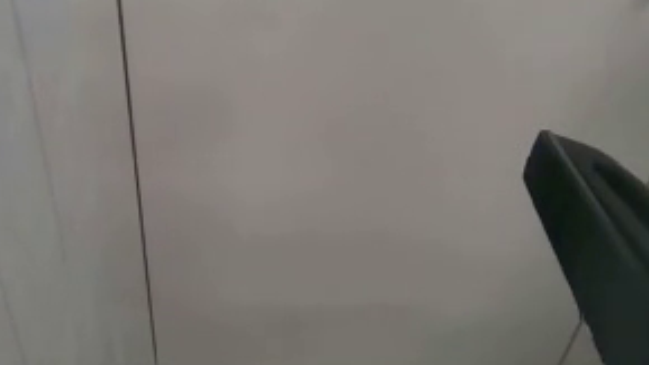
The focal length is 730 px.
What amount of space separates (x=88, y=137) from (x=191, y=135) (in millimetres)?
71

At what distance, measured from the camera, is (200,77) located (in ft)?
1.558

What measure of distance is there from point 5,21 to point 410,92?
0.291 m

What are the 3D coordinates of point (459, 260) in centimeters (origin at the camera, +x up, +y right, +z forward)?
(-6.5, 10.9, 63.3)

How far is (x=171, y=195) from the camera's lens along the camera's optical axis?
1.758 ft

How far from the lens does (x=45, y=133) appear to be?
363 millimetres

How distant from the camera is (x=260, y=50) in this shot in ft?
1.539

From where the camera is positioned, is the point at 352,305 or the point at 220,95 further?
the point at 352,305

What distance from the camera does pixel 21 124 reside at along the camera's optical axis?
319 millimetres

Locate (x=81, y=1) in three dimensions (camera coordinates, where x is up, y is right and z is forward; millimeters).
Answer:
(109, -146, 421)

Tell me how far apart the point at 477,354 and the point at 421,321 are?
87 millimetres

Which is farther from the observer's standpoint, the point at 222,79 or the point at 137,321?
the point at 137,321

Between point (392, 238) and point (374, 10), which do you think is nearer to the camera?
point (374, 10)

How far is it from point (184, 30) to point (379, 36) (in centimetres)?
12.4

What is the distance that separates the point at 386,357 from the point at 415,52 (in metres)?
0.335

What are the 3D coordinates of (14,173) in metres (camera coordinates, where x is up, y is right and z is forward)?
(0.005, -0.140, 0.311)

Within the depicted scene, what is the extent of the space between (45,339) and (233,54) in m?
0.212

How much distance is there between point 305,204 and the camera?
564 millimetres

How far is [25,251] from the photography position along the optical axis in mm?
334

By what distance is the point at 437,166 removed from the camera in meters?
0.559

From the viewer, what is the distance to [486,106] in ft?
1.737
